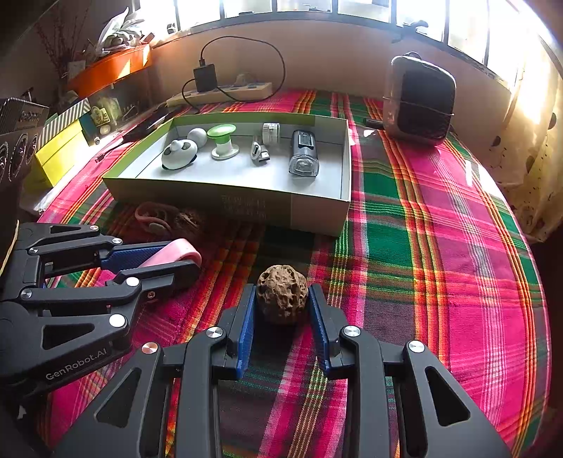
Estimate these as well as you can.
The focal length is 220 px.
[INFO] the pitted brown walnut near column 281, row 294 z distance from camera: 10 cm
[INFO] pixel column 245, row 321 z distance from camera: 9 cm
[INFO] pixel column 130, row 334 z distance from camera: 7 cm
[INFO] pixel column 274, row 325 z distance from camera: 12 cm
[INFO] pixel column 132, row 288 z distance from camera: 9 cm
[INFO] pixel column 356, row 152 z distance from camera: 23 cm
